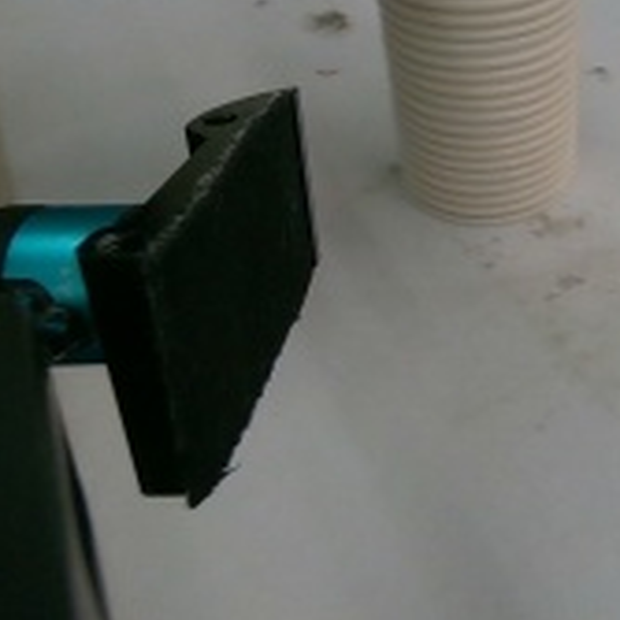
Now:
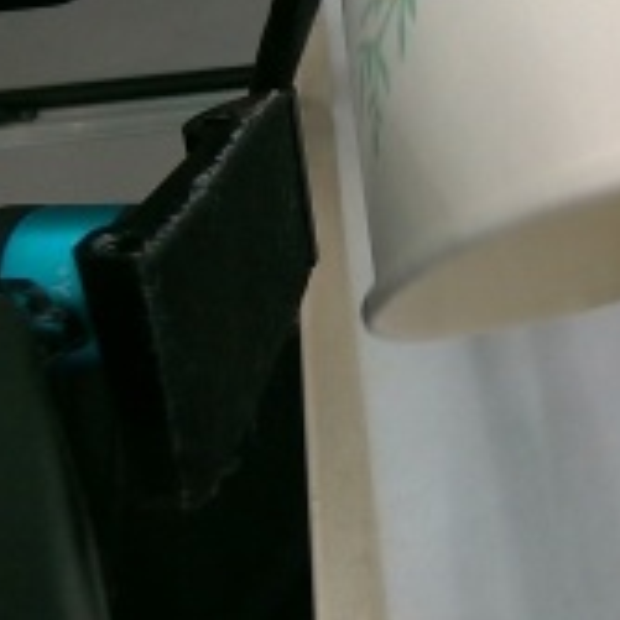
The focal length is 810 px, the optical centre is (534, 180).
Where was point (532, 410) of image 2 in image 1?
[262, 469]
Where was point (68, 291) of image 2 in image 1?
on the gripper
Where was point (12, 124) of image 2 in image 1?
out of view
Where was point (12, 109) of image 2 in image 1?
out of view
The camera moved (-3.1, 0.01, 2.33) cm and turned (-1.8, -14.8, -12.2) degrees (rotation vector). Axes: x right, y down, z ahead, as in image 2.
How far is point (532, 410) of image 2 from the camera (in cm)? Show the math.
Match in image 1: (262, 469)
Lens distortion: small
With the camera's turn undone = (262, 469) rotated by (1.8, 14.8, 12.2) degrees = (433, 387)
Parallax in x = 433 − 532 = -99 px
Pixels from centre = 433 − 534 = -101 px
Depth = (focal length × move right − pixels from centre × move ahead) ÷ parallax = (810 × (-3.1) − (-101) × 2.33) ÷ (-99) = (-2511 − (-235.33)) ÷ (-99) = -2275.67 ÷ (-99) = 23.0 cm
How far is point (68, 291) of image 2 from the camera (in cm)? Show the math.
Match in image 1: it moves with the camera, so can't triangulate
Depth by eye ≈ 7.7 cm
